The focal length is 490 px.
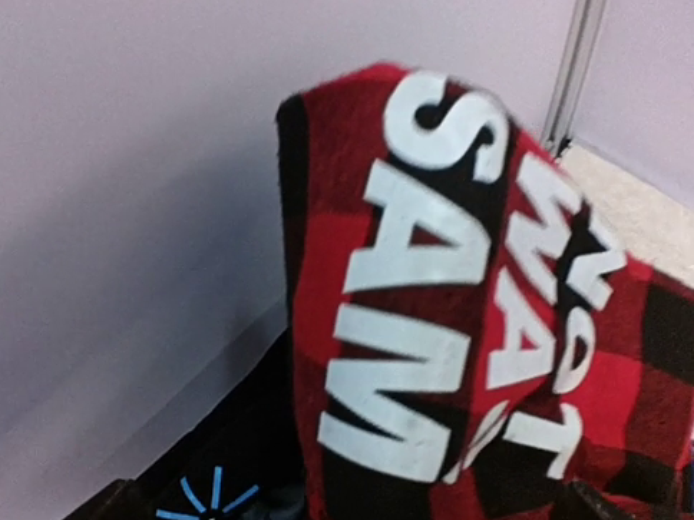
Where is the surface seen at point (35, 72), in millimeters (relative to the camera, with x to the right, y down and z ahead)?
(-102, -62, 130)

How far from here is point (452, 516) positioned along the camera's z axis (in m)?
0.120

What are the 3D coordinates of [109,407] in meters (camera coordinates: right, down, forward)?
(-0.138, 0.085, 0.252)

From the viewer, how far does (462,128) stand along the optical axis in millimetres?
126

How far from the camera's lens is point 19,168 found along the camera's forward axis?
0.472 feet

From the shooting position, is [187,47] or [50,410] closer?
[187,47]

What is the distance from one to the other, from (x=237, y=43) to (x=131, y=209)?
84mm

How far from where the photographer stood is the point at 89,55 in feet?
0.470

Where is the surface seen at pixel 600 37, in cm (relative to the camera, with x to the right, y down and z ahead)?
(31.2, -27.5, 50.7)

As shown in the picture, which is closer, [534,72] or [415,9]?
[415,9]

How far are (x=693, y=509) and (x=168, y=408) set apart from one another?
0.348 metres

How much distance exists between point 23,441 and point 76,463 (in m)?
0.052

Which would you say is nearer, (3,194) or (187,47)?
(3,194)

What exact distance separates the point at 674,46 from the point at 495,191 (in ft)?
1.688

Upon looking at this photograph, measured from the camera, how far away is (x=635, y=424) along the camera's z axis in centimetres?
17.2

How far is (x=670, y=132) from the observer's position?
0.511 m

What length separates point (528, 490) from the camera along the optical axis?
0.144 m

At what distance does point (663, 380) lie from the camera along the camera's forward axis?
17.7cm

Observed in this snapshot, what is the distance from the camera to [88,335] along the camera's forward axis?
21.3cm

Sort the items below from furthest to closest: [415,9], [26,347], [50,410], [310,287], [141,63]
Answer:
[415,9], [50,410], [26,347], [141,63], [310,287]

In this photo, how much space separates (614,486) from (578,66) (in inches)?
21.32

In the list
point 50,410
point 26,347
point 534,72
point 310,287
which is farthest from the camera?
point 534,72

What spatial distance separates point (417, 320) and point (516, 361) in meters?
0.037
